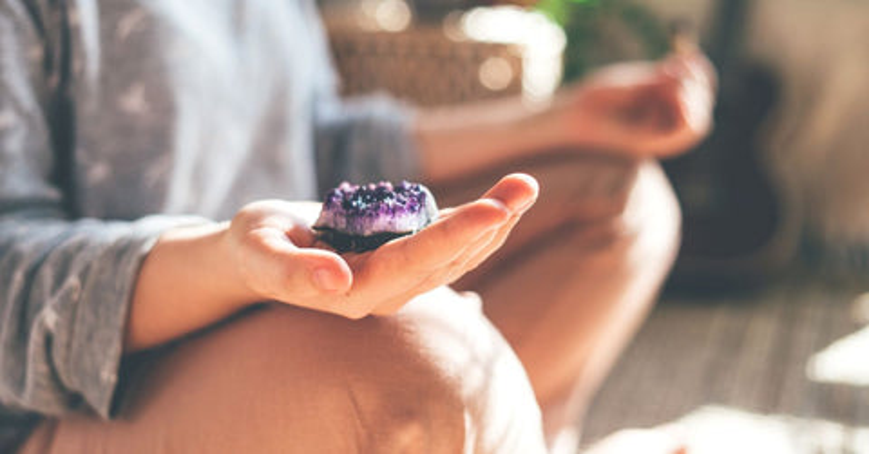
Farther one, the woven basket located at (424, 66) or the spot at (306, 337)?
Farther: the woven basket located at (424, 66)
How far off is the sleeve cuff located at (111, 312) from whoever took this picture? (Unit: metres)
0.796 m from the camera.
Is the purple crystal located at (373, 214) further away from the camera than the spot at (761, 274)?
no
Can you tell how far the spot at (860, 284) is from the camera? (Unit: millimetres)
1946 mm.
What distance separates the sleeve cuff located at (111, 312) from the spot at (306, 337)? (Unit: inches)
roughly 5.2 in
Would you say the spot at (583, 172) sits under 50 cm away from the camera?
no
